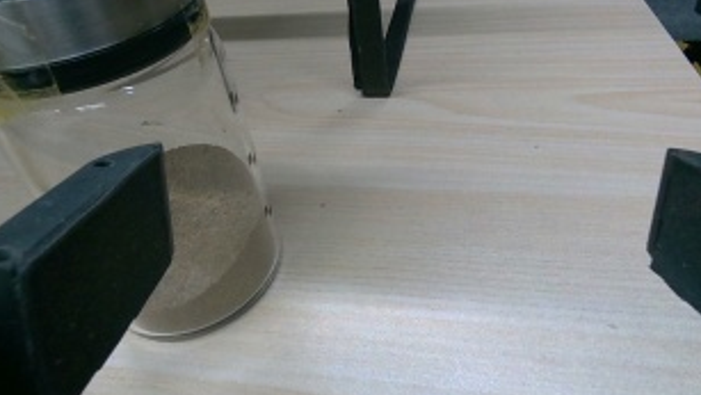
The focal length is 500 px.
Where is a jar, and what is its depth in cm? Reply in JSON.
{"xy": [113, 115], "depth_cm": 10.7}
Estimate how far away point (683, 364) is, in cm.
12.6
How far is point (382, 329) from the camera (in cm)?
14.4
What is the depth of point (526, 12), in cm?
31.3
